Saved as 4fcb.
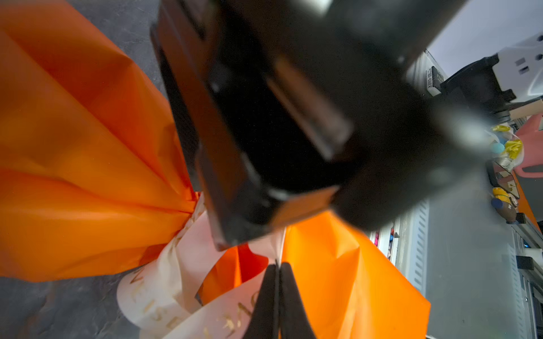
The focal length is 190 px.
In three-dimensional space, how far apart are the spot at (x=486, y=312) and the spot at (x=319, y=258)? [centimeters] 48.4 cm.
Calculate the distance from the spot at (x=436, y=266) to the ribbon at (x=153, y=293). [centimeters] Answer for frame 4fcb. 40.6 cm.
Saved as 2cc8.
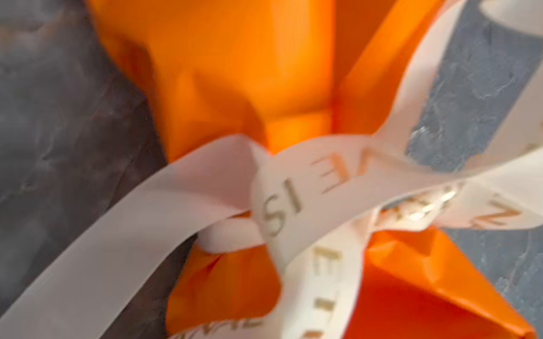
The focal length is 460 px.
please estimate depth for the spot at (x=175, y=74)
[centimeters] 11.3 cm.
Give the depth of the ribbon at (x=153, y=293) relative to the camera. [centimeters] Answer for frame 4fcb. 10.6 cm.
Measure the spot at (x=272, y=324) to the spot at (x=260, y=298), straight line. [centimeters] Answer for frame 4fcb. 1.1 cm.
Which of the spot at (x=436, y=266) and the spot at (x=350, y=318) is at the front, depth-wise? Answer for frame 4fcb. The spot at (x=350, y=318).
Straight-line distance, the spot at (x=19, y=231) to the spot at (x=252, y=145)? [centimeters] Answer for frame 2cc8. 7.3 cm.
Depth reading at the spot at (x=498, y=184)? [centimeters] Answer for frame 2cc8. 12.6 cm.
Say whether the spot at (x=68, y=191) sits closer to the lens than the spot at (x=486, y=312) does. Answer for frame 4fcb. Yes.
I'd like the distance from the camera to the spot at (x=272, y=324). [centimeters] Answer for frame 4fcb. 6.0 cm.
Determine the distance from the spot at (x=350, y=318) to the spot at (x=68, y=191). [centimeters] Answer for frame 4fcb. 14.9 cm.
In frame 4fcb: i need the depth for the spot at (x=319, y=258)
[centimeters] 11.6 cm.
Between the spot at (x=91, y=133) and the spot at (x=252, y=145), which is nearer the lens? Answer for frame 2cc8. The spot at (x=252, y=145).
